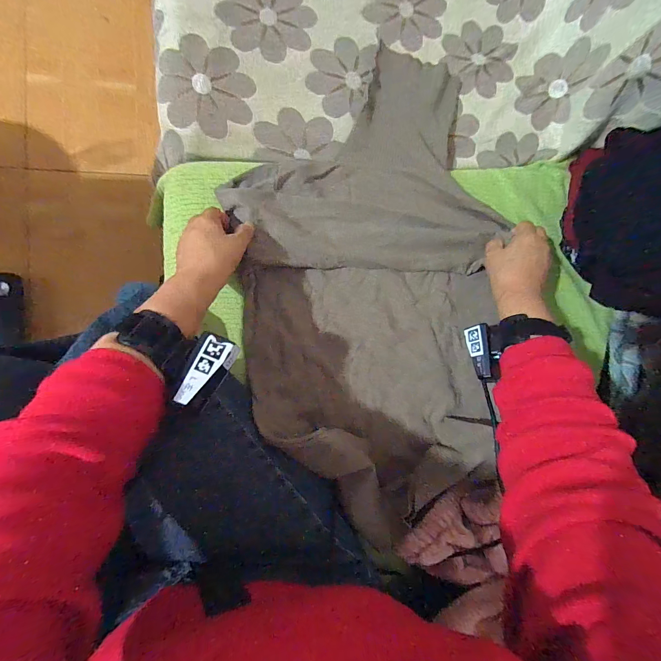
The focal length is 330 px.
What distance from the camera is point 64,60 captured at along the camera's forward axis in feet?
2.465

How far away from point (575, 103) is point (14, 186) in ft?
3.525

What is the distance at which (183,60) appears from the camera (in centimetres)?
40.5

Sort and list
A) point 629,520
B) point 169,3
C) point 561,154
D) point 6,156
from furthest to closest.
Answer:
point 6,156
point 561,154
point 169,3
point 629,520

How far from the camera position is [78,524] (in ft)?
0.656

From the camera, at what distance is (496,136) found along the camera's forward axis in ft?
1.586

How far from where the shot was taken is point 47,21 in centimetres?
81.1

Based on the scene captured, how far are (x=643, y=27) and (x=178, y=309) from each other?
623 mm

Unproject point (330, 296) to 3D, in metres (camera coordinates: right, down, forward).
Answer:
(0.000, -0.045, 0.434)

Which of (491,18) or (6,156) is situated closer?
(491,18)

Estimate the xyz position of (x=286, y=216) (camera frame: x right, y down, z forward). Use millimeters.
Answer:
(-55, -144, 410)

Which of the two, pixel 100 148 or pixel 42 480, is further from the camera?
pixel 100 148

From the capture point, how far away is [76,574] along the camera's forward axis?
19.3 cm

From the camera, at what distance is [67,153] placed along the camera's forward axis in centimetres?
76.4

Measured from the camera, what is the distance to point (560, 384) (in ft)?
1.003

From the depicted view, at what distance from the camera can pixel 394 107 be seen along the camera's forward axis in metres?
0.451

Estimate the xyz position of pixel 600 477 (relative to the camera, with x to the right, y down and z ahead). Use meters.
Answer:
(0.202, 0.110, 0.244)

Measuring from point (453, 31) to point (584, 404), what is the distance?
54.8 centimetres

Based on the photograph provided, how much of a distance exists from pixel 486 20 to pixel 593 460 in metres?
0.619

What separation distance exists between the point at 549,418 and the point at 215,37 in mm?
581

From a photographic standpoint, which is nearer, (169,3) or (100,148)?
(169,3)

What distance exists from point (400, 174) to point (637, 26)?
1.055 feet

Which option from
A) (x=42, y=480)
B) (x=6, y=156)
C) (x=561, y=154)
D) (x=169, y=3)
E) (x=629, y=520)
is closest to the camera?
(x=42, y=480)
